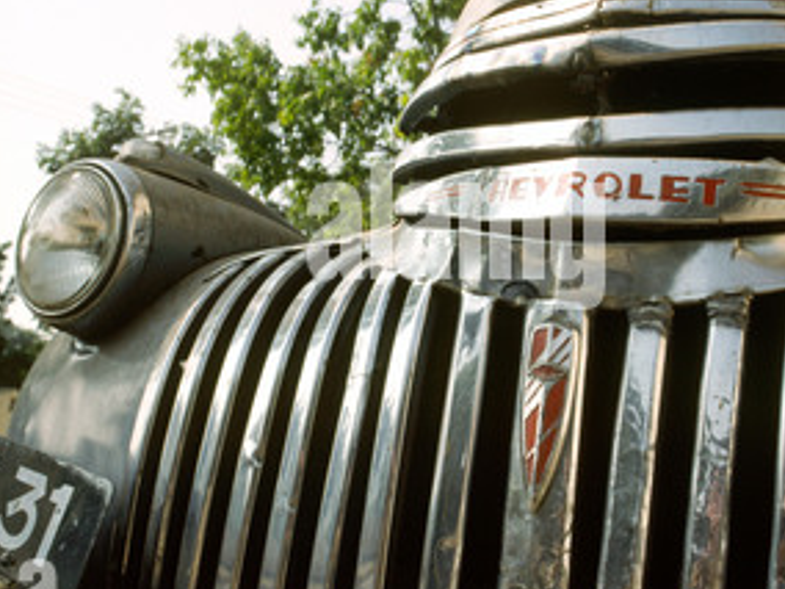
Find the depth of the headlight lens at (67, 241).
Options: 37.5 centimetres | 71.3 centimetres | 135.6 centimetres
135.6 centimetres
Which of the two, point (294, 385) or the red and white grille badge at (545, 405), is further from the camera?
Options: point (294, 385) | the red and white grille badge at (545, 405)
point (294, 385)
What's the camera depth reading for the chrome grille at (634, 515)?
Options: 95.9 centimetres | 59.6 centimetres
95.9 centimetres
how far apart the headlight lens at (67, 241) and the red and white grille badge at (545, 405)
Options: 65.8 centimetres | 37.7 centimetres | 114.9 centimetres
65.8 centimetres
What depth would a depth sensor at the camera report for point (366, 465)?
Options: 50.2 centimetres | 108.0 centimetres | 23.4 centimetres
108.0 centimetres
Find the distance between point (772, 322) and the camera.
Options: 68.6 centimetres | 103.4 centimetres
103.4 centimetres
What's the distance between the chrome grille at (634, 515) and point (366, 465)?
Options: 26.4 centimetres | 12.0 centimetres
26.4 centimetres
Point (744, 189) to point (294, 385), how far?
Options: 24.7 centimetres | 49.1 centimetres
49.1 centimetres
